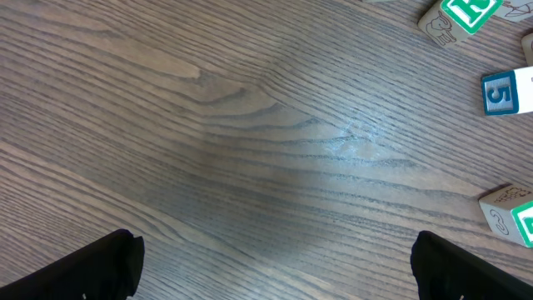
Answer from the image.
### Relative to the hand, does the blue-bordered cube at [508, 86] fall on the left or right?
Right

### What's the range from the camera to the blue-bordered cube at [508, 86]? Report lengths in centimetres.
18cm

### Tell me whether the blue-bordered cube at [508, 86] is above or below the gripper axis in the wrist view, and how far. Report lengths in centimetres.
3cm up

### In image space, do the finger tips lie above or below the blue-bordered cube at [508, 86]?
Below

